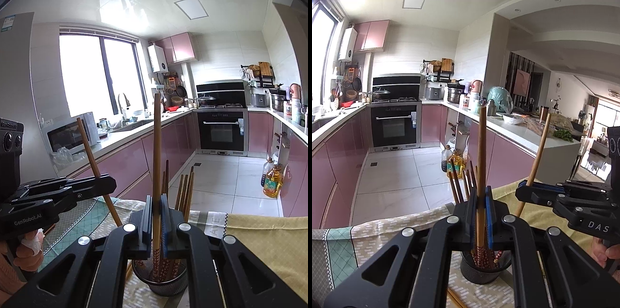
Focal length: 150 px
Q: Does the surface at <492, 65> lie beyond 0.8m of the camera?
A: Yes
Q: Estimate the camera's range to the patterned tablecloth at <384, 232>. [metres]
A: 0.27m
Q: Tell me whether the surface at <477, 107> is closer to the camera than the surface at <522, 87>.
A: Yes
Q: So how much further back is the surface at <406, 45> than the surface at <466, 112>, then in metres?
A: 0.51m
